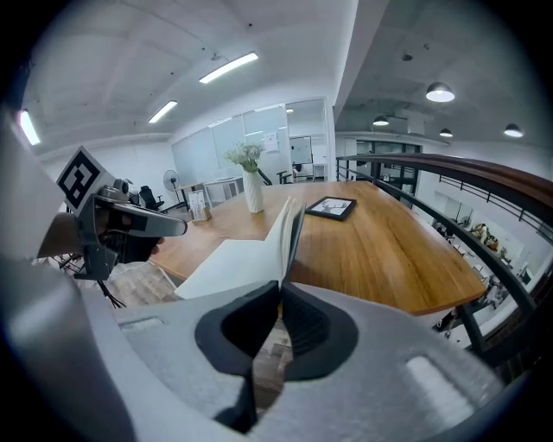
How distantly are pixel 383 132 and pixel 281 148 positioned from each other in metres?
4.427

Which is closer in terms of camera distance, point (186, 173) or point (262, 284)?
point (262, 284)

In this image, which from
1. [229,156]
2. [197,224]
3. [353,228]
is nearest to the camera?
[353,228]

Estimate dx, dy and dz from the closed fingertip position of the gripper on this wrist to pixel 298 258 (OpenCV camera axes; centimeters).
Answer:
(5.2, 3.9, 18.0)

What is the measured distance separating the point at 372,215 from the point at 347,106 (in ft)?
19.040

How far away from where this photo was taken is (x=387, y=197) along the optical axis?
21.51 inches

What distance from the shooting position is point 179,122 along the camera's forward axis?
3256 millimetres

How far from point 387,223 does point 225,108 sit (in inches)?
171.23

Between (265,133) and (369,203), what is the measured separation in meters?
3.311

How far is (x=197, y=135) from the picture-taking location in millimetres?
3356

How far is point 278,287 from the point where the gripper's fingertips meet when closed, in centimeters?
1.0

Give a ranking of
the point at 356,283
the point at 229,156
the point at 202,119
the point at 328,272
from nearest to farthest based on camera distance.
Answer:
the point at 356,283 < the point at 328,272 < the point at 229,156 < the point at 202,119

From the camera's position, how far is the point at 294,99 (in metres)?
2.457

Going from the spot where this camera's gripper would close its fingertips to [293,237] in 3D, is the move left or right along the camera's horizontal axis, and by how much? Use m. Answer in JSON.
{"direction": "right", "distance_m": 0.025}

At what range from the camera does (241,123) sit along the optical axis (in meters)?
2.977

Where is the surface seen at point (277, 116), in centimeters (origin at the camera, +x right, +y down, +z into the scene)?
(-2.5, -249.8, 274.9)

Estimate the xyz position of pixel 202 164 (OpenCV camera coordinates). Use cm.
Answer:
(-244.9, -172.7, 367.9)

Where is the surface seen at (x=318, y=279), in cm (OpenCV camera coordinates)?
(7.4, 11.5, 22.7)

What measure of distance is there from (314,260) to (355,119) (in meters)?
6.092

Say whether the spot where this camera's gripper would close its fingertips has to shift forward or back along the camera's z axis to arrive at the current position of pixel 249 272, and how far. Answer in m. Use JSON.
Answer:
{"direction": "forward", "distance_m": 0.153}

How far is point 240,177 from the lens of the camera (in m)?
2.848

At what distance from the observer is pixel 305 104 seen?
269.6 cm

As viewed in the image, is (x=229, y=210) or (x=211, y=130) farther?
(x=211, y=130)

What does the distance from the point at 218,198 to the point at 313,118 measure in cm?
375.6

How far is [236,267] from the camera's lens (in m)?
0.277

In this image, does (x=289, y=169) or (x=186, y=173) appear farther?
(x=186, y=173)

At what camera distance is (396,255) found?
231mm
